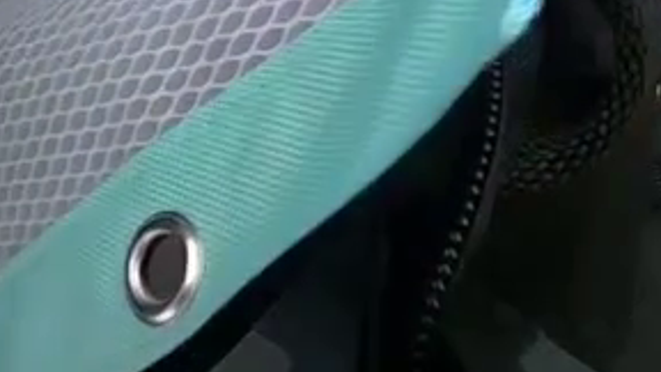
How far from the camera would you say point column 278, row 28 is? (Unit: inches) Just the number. 3.4
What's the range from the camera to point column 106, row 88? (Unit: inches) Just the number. 3.7
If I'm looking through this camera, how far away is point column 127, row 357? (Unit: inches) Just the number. 3.5
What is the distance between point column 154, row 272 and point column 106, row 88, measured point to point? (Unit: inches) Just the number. 1.0
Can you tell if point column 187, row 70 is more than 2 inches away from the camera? Yes.
